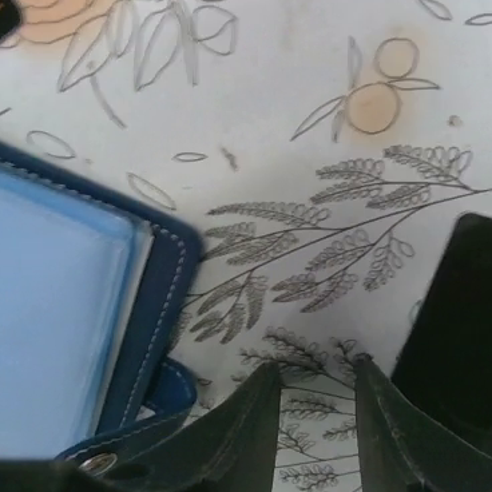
[INFO] lateral move to align with the card holder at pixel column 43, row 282 (metres): 0.068 to the left
[INFO] the card holder along-axis offset from the jaw tips (metres): 0.007
